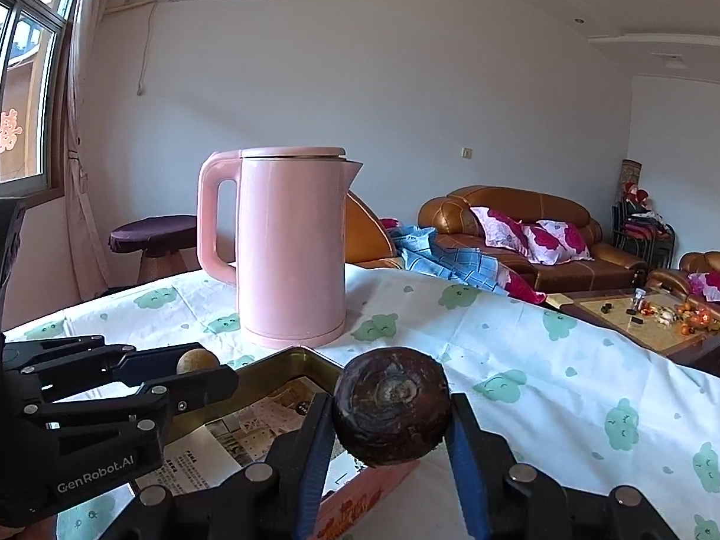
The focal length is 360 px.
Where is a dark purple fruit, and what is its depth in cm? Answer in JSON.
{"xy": [390, 394], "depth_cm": 10.6}
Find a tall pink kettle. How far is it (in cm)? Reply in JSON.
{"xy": [292, 191], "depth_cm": 35.1}
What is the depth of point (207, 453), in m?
0.24
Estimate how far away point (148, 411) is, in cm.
11.9
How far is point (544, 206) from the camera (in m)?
2.95
